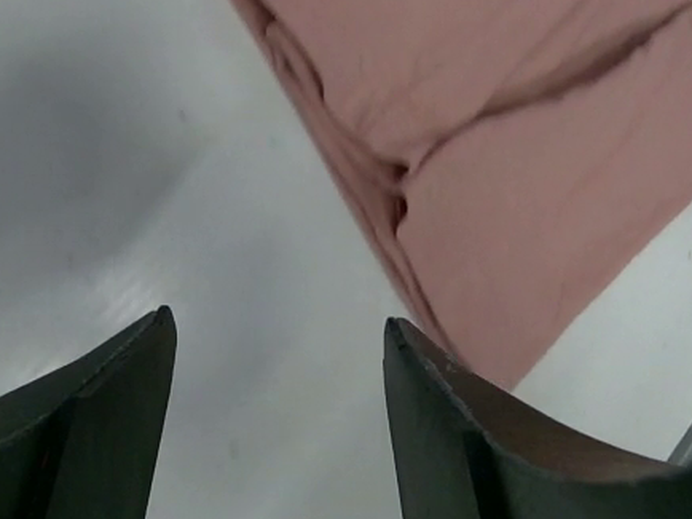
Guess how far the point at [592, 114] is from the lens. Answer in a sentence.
Looking through the camera, the point at [592, 114] is about 32.7cm away.
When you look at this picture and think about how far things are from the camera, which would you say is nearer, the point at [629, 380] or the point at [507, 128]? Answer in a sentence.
In the comparison between the point at [629, 380] and the point at [507, 128], the closer to the camera is the point at [507, 128].
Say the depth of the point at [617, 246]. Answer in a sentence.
The distance between the lens and the point at [617, 246] is 35.7cm.
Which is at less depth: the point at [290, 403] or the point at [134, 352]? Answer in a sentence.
Looking at the point at [290, 403] and the point at [134, 352], the camera sits closer to the point at [134, 352].
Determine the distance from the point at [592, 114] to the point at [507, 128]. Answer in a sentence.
The estimated distance from the point at [507, 128] to the point at [592, 114] is 5.7cm.
